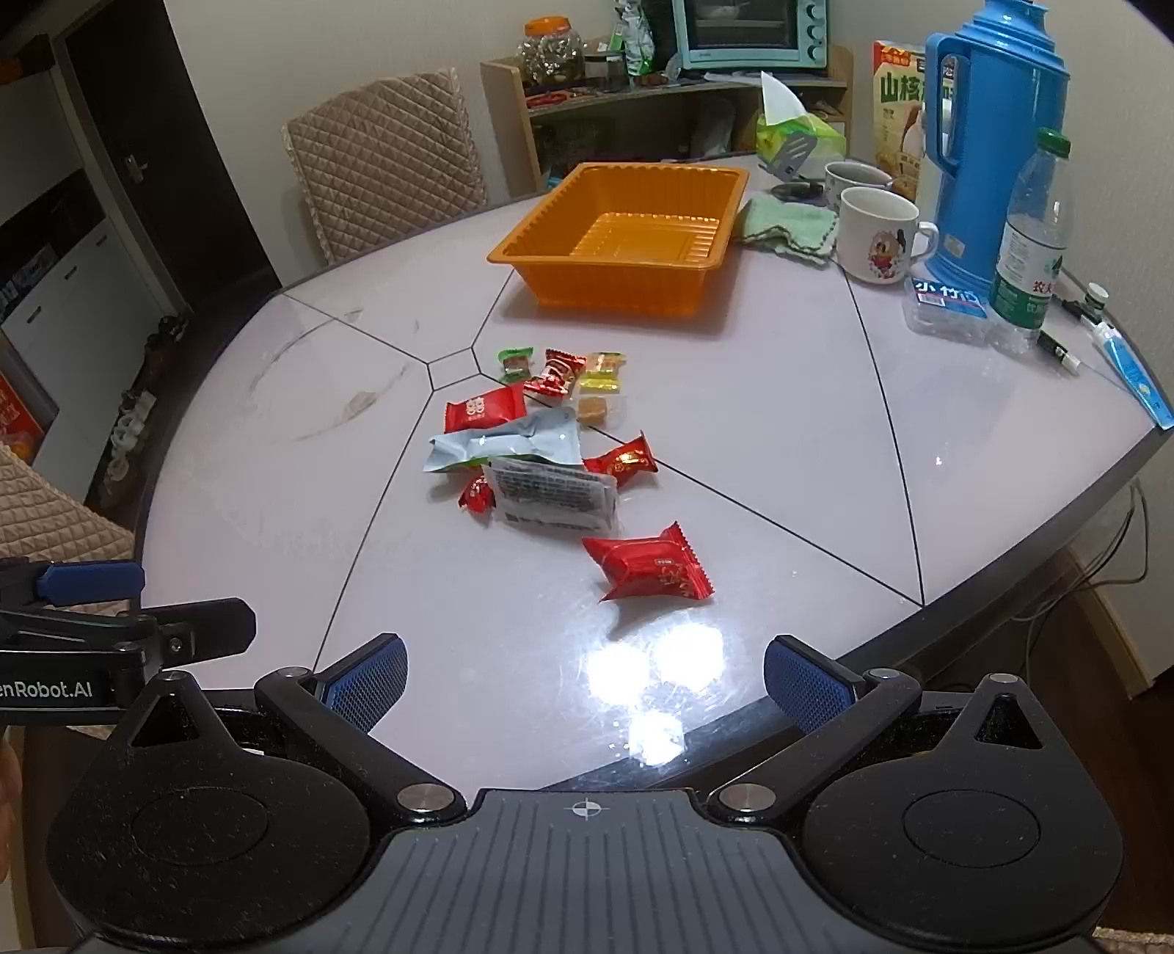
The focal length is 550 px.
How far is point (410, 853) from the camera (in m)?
0.047
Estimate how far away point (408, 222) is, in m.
1.168
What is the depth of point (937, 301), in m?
0.409
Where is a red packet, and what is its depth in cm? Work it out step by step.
Position in the image: (491, 409)
Edges: (444, 423), (523, 399)
Apparent span = sqrt((523 - 444)^2 + (423 - 399)^2) = 83 px
Actual span: about 6.3 cm
Depth = focal length * actual span / apparent span = 550 * 6.3 / 83 = 41.7 cm
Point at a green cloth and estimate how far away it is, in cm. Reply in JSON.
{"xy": [797, 230], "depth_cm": 51.3}
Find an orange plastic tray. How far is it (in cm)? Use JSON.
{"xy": [629, 236], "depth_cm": 58.7}
